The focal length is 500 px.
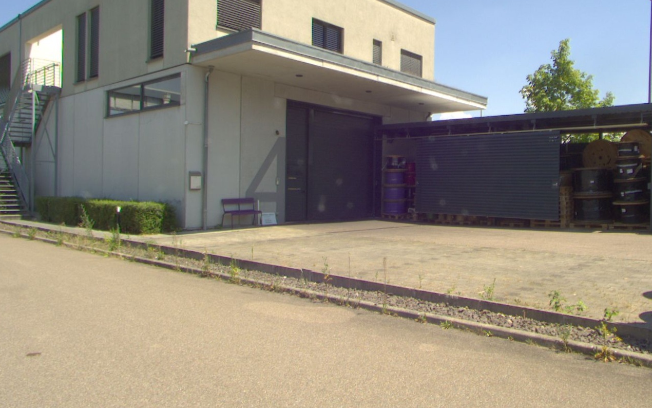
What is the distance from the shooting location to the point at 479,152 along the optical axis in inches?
673

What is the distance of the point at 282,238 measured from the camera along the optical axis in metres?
13.6

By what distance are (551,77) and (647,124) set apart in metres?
7.83

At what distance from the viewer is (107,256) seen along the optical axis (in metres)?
12.0

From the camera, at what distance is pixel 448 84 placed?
20.0m

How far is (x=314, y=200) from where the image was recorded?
63.4 feet

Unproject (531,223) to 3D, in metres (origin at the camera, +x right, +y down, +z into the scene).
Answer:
(6.90, 0.64, 16.23)

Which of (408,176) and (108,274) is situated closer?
(108,274)

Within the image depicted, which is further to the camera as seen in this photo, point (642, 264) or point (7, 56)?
point (7, 56)

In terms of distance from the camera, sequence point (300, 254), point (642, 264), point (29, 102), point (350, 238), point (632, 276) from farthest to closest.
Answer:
point (29, 102) → point (350, 238) → point (300, 254) → point (642, 264) → point (632, 276)

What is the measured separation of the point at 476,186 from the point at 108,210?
39.0 feet

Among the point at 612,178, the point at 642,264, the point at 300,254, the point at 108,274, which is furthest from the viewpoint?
the point at 612,178

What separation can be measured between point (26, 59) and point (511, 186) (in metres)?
23.9

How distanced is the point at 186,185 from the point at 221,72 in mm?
3536

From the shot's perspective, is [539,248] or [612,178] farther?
[612,178]

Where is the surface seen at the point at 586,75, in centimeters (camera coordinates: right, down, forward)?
(1244, -587, 2250)

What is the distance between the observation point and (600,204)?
14684 mm

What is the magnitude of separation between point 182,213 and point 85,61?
381 inches

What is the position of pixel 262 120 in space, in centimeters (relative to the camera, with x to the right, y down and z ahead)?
(-207, -267, 1704)

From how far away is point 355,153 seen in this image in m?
20.7

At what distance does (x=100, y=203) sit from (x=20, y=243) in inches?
100

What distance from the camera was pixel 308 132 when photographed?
18.8 meters

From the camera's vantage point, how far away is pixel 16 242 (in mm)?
15054
